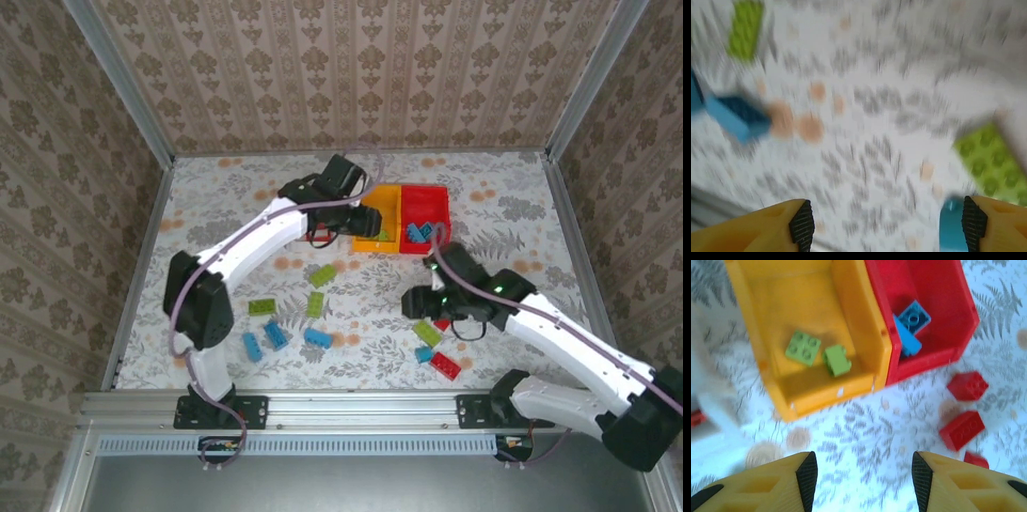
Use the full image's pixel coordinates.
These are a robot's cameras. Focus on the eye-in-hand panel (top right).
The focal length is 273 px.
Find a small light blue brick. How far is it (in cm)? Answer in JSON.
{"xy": [952, 232], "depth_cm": 19.4}
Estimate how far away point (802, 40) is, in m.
0.265
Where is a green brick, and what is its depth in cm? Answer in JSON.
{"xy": [993, 162], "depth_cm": 18.8}
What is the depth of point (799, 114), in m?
0.275
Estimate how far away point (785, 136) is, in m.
0.284
